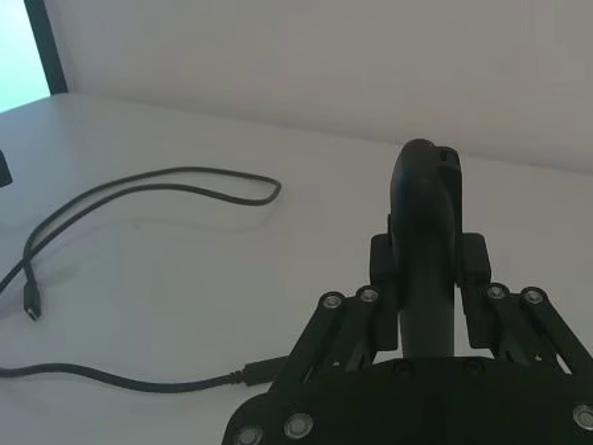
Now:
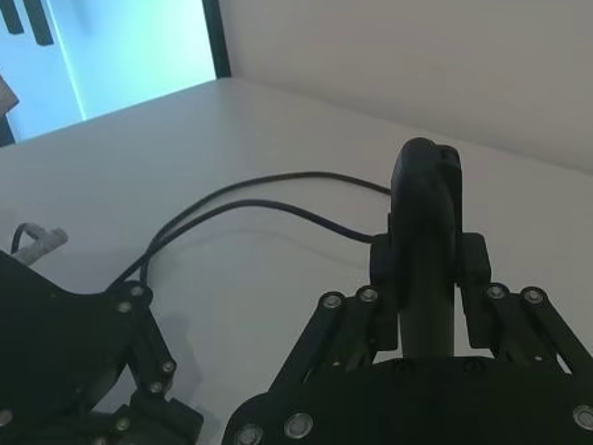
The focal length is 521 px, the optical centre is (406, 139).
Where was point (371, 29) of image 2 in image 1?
[215, 36]
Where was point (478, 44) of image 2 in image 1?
[314, 43]
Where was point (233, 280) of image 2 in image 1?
[119, 263]
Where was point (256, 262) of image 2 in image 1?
[138, 245]
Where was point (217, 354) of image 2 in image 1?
[118, 320]
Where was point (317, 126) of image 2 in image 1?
[173, 127]
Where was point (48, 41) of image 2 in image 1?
out of view
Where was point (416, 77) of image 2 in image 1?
[262, 76]
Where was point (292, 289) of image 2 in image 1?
[177, 261]
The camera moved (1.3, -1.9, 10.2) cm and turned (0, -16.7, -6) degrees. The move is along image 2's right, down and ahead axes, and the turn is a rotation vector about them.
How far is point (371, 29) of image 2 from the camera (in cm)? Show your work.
Match in image 1: (215, 36)
Lens distortion: small
With the camera's turn undone = (215, 36) rotated by (0, 16.7, 6) degrees = (385, 31)
Shift in x = 385 - 371 = 14 px
Pixels from centre = 385 - 406 = -21 px
Depth = (focal length * move right - pixels from centre * move ahead) / shift = (521 * 1.3 - (-21) * 10.2) / 14 = (677.3 - (-214.2)) / 14 = 891.5 / 14 = 63.7 cm
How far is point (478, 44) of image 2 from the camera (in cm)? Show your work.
Match in image 1: (314, 43)
Lens distortion: small
With the camera's turn undone = (314, 43) rotated by (0, 16.7, 6) degrees = (477, 42)
Shift in y = 42 - 44 = -2 px, too small to triangulate
Depth by eye ≈ 55.4 cm
